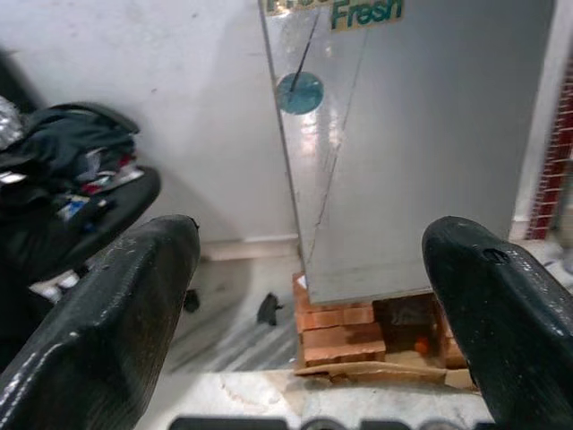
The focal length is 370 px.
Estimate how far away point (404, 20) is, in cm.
54.7
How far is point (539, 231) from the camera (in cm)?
122.1
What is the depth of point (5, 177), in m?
0.76
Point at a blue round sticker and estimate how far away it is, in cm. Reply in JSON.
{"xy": [301, 96], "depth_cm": 60.3}
